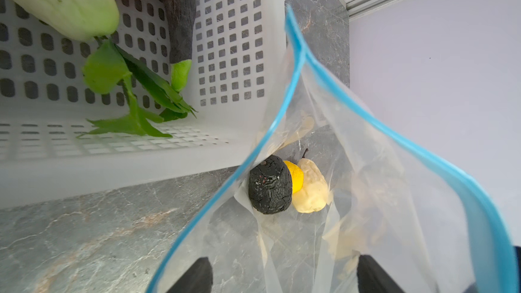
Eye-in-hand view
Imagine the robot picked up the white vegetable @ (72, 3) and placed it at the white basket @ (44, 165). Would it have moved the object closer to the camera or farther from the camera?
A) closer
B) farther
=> A
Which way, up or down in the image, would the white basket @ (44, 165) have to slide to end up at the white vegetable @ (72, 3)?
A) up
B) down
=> A
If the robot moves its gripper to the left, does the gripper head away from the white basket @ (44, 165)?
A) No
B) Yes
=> A
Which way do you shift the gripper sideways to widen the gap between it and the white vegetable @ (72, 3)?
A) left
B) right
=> B
